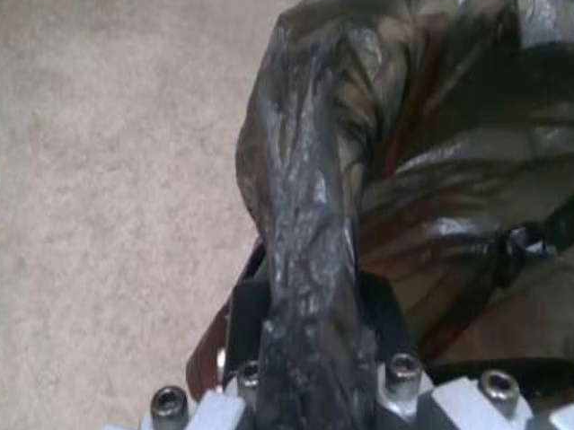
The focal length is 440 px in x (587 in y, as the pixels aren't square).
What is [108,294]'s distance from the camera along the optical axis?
0.530m

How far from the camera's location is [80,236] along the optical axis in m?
0.569

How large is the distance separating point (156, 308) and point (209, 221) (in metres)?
0.135

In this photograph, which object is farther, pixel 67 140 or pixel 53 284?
pixel 67 140

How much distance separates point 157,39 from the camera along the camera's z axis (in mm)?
859

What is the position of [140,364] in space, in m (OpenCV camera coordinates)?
(-0.169, 0.129, 0.490)

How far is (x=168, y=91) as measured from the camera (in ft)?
2.557

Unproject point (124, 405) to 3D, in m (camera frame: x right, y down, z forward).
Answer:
(-0.178, 0.156, 0.460)

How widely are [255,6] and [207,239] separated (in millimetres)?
550

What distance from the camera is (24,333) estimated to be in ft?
1.570

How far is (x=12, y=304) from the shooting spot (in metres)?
0.494

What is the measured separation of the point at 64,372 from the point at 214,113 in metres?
0.419

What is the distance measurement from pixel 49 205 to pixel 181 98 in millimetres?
275

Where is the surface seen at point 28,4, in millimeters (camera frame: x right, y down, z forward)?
(-499, -304, 835)

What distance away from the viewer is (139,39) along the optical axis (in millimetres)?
847

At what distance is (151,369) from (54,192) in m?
0.257

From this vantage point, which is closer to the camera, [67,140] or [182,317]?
[182,317]

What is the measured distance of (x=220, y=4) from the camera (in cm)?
99.0

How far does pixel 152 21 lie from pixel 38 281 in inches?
20.26

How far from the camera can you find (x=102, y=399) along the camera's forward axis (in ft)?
1.503
